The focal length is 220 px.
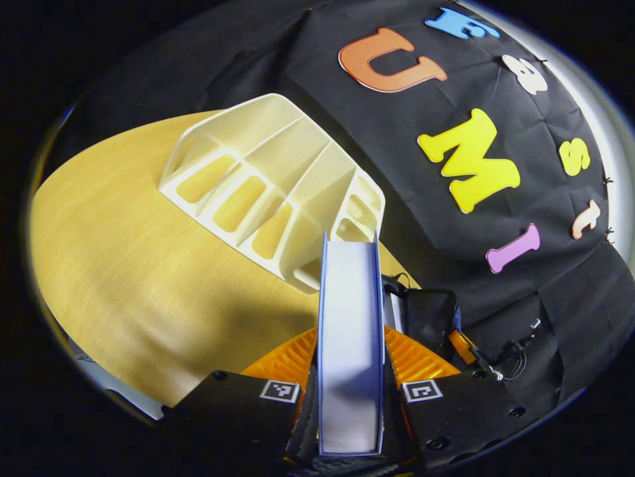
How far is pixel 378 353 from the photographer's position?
9.7 centimetres

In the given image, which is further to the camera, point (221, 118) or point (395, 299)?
point (395, 299)

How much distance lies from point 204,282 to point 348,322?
21.9 cm

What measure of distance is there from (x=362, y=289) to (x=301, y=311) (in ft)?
0.833

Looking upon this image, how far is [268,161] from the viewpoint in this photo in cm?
41.8

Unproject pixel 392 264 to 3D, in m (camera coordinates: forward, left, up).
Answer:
(0.773, -0.291, -0.114)

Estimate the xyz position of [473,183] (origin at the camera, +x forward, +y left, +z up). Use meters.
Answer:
(0.547, -0.526, 0.220)

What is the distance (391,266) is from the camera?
75.7 cm

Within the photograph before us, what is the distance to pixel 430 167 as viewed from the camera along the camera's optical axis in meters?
0.577

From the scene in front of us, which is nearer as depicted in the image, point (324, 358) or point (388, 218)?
point (324, 358)

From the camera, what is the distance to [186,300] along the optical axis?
215 mm

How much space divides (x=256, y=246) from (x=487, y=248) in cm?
83.0

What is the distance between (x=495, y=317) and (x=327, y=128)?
3.761 ft

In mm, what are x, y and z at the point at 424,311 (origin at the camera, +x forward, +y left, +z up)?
(519, -307, -243)

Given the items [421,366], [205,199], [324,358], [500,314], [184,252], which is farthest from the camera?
[500,314]

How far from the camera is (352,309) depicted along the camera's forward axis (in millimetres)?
118

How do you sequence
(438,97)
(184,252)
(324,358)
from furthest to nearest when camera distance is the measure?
(438,97)
(184,252)
(324,358)

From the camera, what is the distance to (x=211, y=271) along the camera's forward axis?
26.5cm

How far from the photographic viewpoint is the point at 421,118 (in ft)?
1.631

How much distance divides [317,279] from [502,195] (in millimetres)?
724

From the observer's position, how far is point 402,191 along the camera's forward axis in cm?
64.8

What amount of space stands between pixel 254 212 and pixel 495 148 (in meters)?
0.765

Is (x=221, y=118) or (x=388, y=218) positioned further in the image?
(x=388, y=218)
